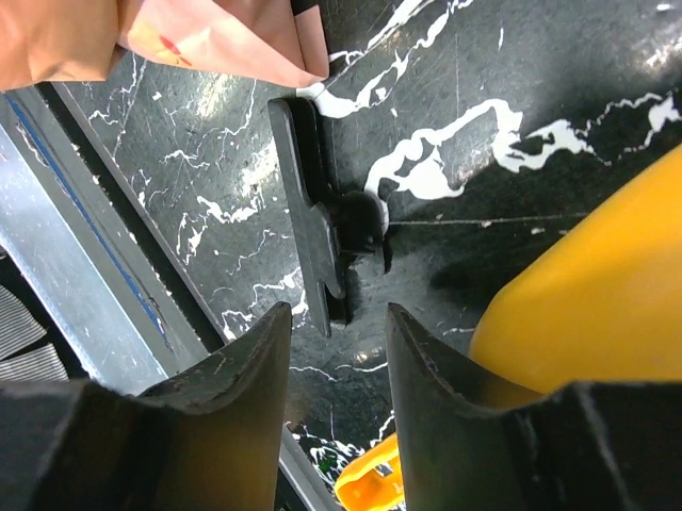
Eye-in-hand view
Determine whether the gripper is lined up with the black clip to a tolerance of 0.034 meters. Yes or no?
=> Yes
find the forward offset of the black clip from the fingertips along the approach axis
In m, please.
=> Around 0.027 meters to go.
